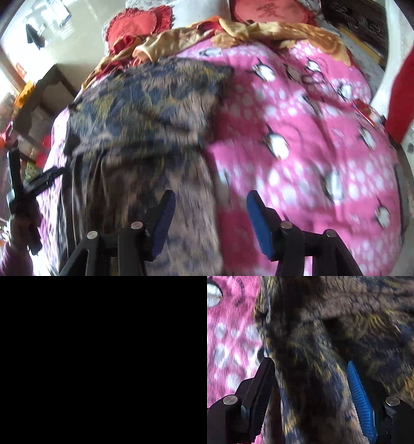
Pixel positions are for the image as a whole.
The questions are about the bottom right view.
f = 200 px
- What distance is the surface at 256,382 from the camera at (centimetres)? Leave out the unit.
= 9.5
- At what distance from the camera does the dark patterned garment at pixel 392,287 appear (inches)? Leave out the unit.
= 6.8
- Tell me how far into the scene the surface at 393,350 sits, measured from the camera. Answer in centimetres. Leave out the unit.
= 16.9
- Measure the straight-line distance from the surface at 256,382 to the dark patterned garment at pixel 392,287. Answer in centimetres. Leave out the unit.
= 15.8
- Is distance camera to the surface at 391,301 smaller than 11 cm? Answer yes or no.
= No.
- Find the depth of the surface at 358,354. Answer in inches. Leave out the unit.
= 6.7
